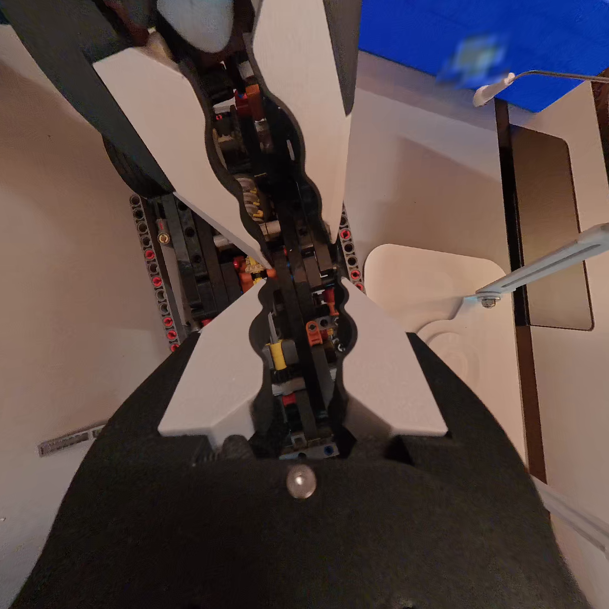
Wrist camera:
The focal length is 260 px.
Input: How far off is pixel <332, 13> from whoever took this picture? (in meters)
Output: 0.08 meters
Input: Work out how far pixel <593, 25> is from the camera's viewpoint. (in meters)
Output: 0.24 meters
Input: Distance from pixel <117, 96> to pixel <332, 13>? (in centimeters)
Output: 7 centimeters
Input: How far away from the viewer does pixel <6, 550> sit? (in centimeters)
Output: 16 centimeters
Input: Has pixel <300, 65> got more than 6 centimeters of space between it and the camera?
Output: yes
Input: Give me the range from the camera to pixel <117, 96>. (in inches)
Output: 3 inches
